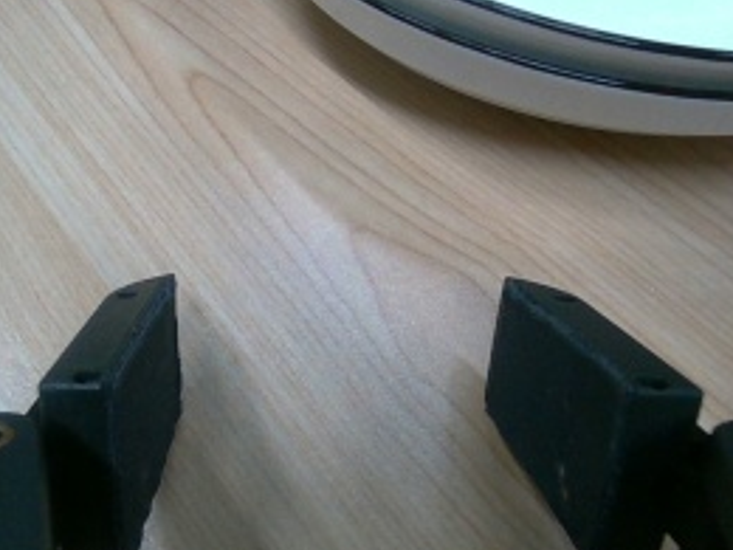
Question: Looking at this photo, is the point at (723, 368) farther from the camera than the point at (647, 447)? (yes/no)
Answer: yes

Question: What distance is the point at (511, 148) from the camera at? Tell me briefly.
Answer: I'd say 144 mm.

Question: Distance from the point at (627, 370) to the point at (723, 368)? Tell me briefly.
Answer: My estimate is 61 mm.

